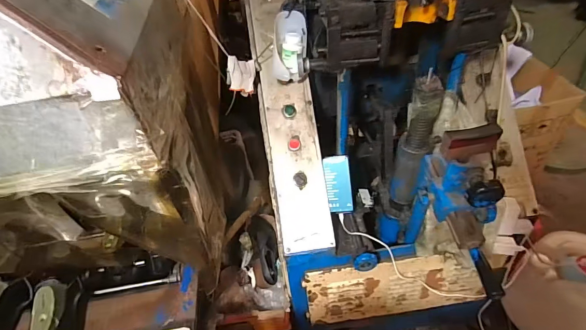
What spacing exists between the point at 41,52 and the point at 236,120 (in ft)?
5.559

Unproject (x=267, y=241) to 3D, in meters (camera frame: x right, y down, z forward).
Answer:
(-0.082, 0.249, 1.154)

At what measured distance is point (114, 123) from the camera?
1.547ft

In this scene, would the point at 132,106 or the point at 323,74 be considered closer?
the point at 132,106

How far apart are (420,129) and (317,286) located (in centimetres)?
49.9

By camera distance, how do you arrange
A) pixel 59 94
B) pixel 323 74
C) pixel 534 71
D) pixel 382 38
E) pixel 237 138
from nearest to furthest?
pixel 59 94 < pixel 382 38 < pixel 323 74 < pixel 534 71 < pixel 237 138

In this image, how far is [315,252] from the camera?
2.849ft

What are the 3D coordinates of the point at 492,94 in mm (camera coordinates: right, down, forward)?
(510, -179, 904)

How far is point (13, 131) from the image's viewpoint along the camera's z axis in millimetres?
455

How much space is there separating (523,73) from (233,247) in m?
1.225

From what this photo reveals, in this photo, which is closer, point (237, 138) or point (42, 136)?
point (42, 136)

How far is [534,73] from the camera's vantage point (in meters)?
1.262

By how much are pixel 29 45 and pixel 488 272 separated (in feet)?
2.304

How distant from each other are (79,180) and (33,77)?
16.4 centimetres

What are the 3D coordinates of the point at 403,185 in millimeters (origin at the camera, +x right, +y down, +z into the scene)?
(271, 50, 867)

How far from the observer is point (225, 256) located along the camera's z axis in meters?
1.221

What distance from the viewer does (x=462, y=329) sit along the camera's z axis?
1253mm

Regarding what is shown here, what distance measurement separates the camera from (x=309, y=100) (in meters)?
0.924

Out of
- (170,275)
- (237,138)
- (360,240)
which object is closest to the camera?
(170,275)

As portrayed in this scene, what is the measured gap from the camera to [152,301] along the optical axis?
749 millimetres

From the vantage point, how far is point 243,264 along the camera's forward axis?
1167mm

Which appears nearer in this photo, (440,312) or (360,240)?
(360,240)

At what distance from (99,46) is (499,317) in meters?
1.492
